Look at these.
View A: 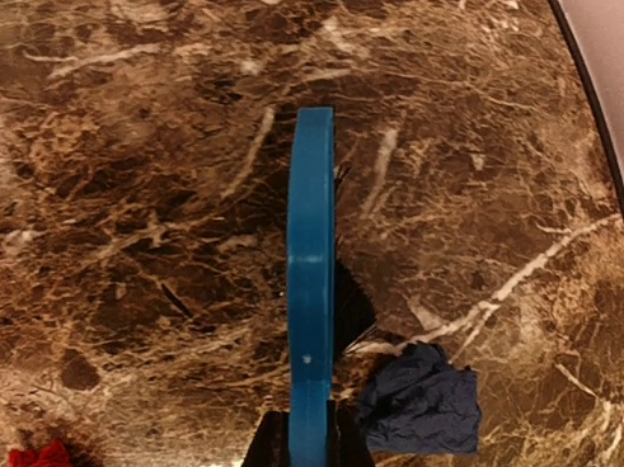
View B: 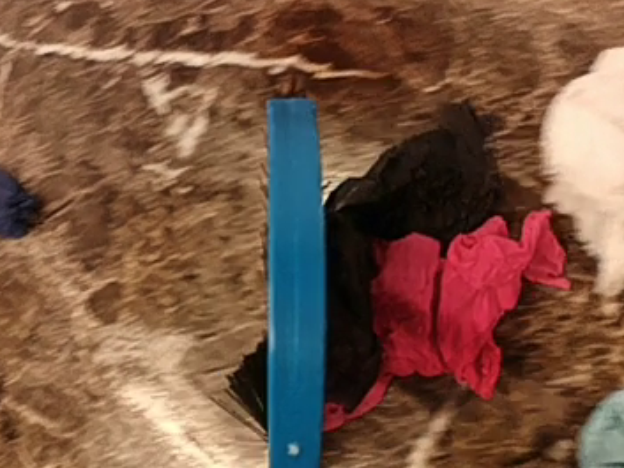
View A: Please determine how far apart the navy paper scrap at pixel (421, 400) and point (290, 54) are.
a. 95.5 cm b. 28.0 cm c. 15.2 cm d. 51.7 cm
c
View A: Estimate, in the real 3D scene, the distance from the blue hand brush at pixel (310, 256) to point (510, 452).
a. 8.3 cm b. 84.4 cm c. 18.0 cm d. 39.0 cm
c
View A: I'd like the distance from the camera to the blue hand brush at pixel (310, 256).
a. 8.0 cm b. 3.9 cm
a
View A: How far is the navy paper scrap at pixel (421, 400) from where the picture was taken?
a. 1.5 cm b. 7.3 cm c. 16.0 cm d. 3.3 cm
c
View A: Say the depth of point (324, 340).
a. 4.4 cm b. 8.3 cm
b
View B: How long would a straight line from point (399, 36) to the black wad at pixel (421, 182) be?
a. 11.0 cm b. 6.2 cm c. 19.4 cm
b
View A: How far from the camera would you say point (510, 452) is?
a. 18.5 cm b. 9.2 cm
a
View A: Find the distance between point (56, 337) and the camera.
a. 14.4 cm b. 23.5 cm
a
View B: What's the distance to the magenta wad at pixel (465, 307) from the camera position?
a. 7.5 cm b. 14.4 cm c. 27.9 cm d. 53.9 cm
b
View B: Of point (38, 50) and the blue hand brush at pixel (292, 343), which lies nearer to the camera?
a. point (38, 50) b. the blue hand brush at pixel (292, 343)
b
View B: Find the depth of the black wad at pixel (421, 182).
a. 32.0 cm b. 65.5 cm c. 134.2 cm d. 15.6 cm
d
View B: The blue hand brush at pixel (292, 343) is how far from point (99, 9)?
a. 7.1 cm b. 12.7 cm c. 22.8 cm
c
